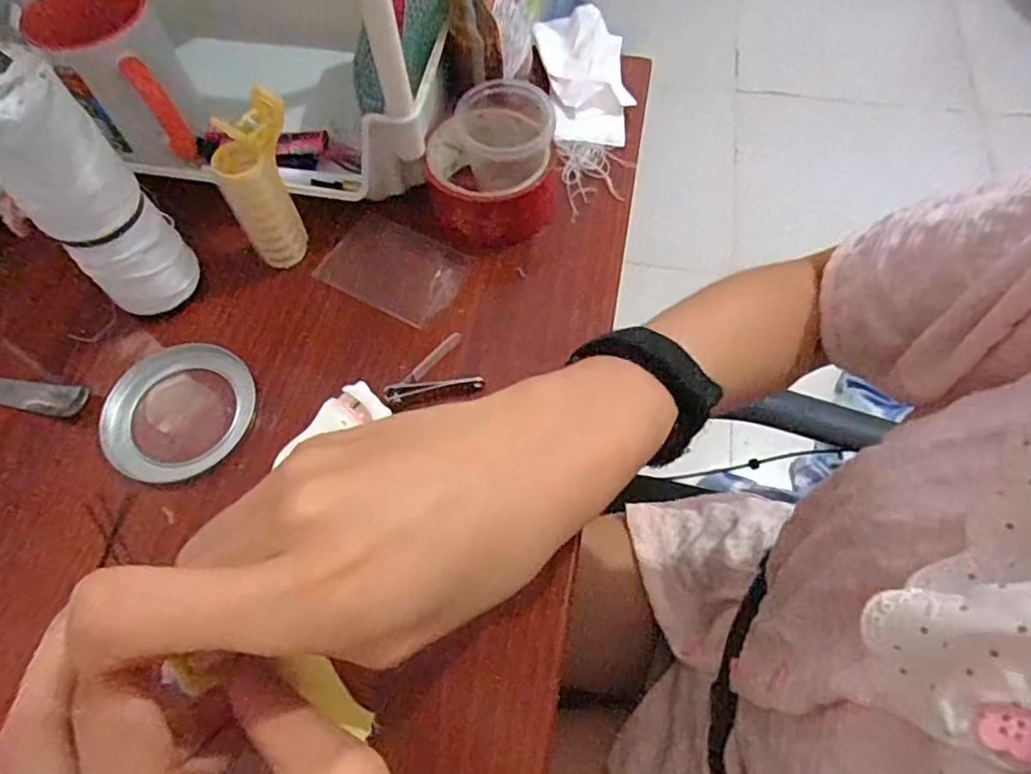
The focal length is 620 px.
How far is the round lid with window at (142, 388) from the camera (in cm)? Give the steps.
Edge pixels: (100, 414), (255, 414)
True size ~ 9.4 cm
Apparent size = 255 - 100 = 155 px
Distance = focal length * true size / apparent size = 620 * 9.4 / 155 = 37.6 cm
